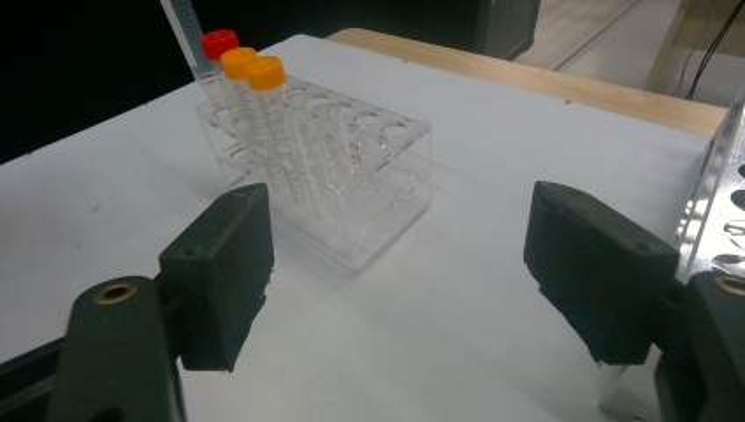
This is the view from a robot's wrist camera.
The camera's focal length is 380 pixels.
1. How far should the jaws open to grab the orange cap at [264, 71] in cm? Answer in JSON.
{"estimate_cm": 2.1}
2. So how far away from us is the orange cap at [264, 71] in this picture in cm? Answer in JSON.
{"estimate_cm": 19.9}
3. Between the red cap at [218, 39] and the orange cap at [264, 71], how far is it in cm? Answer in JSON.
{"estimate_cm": 5.0}
